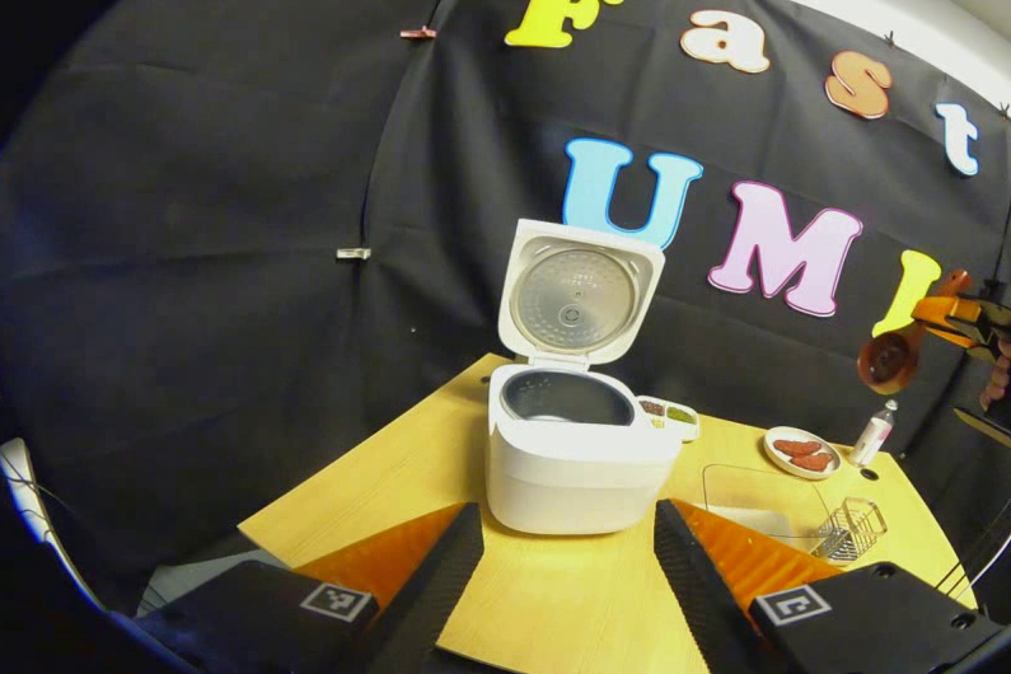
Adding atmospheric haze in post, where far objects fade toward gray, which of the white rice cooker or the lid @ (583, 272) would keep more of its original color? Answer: the white rice cooker
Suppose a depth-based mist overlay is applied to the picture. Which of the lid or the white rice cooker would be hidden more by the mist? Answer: the lid
